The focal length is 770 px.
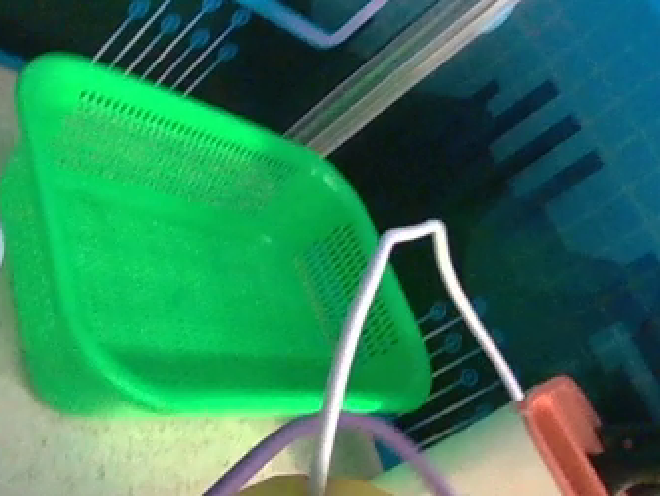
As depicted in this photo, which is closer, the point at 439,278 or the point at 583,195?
the point at 583,195

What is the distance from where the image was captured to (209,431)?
0.575 m

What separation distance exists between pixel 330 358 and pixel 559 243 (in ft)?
0.782

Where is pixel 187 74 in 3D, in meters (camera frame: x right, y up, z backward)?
(-0.142, 0.172, -0.761)

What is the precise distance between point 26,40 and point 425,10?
39.5 cm

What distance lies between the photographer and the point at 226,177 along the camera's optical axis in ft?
2.274

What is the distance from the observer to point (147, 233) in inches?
25.16

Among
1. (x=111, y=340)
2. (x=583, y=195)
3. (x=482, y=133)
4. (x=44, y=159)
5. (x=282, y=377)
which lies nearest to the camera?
(x=44, y=159)

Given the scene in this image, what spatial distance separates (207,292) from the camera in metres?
0.656

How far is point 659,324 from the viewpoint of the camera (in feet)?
2.147

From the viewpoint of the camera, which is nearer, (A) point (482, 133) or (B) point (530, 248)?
(B) point (530, 248)

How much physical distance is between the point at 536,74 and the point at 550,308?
22.8 centimetres

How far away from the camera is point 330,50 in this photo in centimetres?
80.3

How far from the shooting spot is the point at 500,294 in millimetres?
745

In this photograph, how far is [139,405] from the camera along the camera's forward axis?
41.5 centimetres

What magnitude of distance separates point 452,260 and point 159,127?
33.0cm

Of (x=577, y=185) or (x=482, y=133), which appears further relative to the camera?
(x=482, y=133)

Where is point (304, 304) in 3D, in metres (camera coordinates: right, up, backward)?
(-0.025, -0.055, -0.750)

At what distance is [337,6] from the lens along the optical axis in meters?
0.753

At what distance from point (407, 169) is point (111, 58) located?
0.325 m

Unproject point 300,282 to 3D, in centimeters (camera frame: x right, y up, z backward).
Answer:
(-3.0, -3.4, -76.1)

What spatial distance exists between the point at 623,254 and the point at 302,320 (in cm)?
29.5

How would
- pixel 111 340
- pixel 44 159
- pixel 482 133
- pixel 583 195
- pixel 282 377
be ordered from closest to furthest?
pixel 44 159
pixel 111 340
pixel 282 377
pixel 583 195
pixel 482 133
